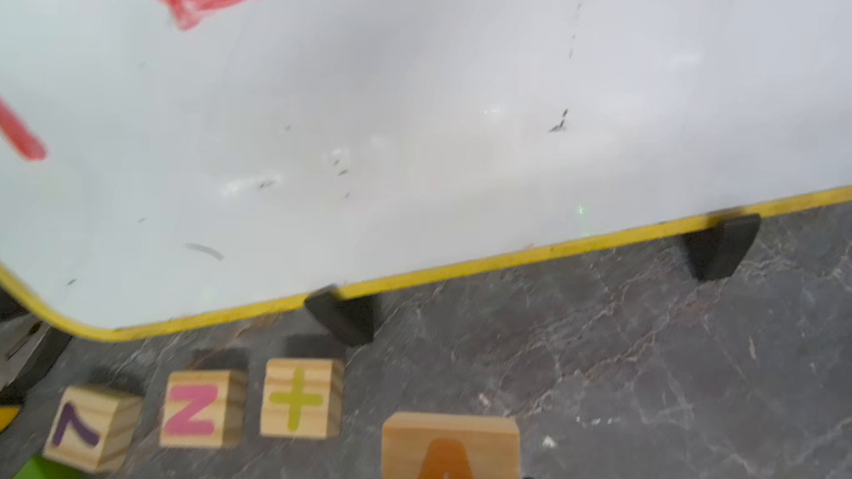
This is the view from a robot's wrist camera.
Question: How wide must the gripper open to fit around the cube located at <92, 431>?
Answer: It's about 0.034 metres across.

Question: When you look at this photo, can you tell me which of the two, the whiteboard or the cube located at <92, 431>, is positioned farther away from the camera that took it?
Answer: The cube is deeper.

